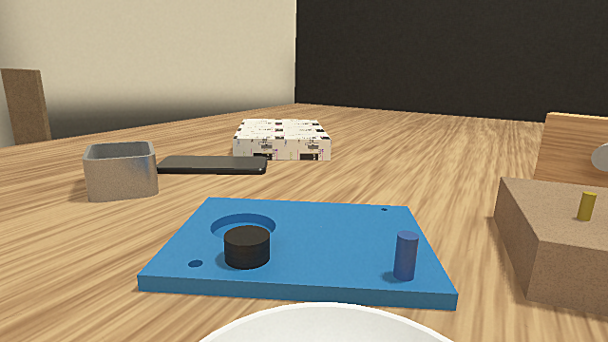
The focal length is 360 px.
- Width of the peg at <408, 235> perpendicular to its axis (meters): 0.013
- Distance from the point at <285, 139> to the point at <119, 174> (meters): 0.233
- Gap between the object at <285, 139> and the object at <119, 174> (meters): 0.118
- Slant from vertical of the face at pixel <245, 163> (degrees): 90
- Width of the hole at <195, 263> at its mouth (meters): 0.009
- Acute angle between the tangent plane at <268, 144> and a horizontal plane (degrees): 90
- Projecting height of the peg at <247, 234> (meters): 0.016
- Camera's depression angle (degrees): 16
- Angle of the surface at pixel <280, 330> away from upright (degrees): 23
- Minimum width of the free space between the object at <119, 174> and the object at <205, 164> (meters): 0.008
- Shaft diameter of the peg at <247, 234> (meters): 0.029
